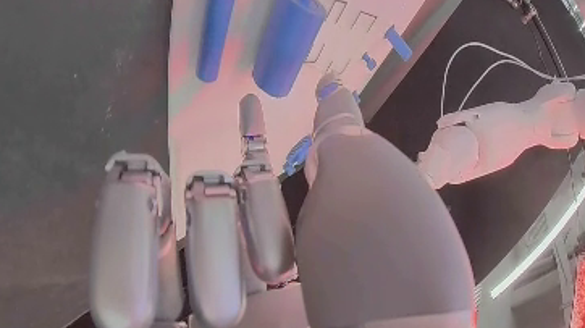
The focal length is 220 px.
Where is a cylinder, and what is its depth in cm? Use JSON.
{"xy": [286, 39], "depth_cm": 13.0}
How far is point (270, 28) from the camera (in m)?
0.133
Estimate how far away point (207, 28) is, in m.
0.100
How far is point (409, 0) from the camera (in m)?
0.273
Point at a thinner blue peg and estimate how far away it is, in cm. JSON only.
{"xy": [217, 28], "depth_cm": 10.0}
